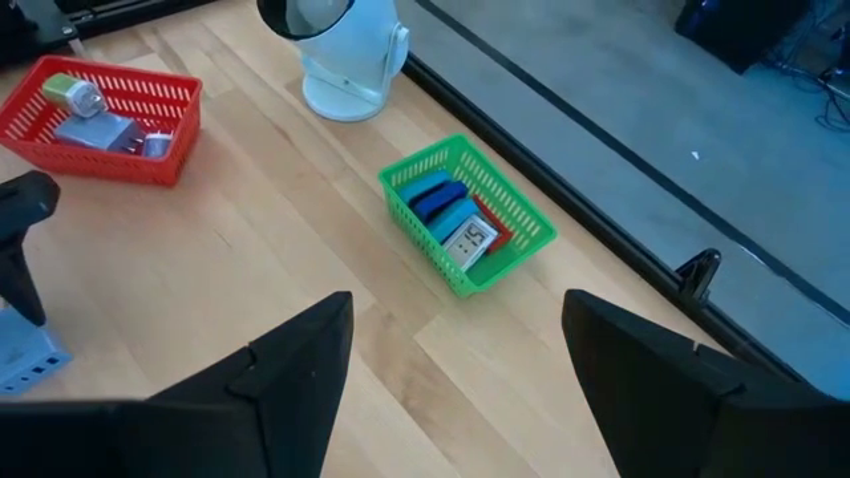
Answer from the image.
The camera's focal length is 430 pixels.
Which direction, right or left, would a robot push the green basket at (453, 154) to get it to the blue block at (33, 356)? left
Which is it in the photo: is the blue block at (33, 356) up or down from the green basket at (453, 154)? down
From the camera's point of view, does the blue block at (33, 356) need to move closer or farther to get to the green basket at (453, 154)? farther
